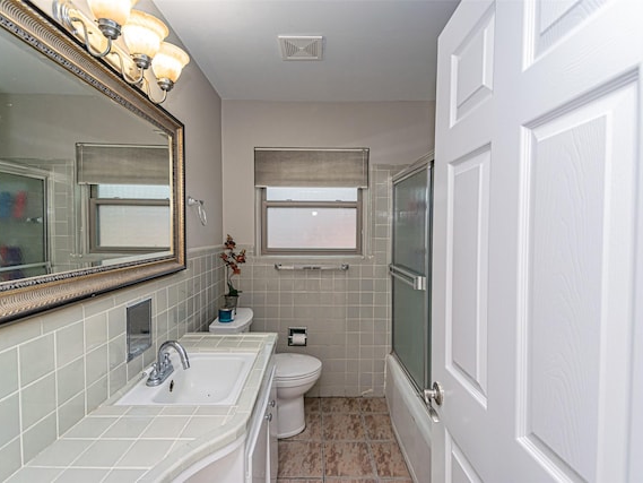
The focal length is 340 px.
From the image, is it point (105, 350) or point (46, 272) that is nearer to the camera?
point (46, 272)

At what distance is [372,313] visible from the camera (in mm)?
2781

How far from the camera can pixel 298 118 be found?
8.94 feet

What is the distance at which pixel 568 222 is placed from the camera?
529 mm

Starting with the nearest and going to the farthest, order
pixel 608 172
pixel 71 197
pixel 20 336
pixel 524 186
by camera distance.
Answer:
pixel 608 172, pixel 524 186, pixel 20 336, pixel 71 197

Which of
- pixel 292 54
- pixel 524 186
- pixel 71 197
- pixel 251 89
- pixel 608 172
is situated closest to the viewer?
pixel 608 172

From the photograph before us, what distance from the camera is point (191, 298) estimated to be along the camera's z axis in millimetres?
1945

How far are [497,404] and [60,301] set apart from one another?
3.54ft

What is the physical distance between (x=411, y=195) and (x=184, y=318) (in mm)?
1528

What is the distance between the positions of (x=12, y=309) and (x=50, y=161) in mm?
392

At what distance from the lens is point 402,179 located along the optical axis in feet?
7.85

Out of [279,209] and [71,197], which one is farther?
[279,209]

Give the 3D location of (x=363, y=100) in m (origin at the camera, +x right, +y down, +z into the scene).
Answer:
(0.33, -1.11, 2.69)

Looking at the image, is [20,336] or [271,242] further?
[271,242]

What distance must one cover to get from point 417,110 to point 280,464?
105 inches

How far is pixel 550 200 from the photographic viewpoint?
0.57 m

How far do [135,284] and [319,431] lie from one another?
1.71m

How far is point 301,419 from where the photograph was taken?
7.69 feet

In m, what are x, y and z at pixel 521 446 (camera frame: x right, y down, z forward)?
(0.36, 0.37, 0.62)

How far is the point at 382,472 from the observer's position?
6.47 feet

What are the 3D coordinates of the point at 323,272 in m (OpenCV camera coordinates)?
(0.02, 0.25, 2.76)

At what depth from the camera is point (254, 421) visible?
1.23m

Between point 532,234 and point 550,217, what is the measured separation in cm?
5
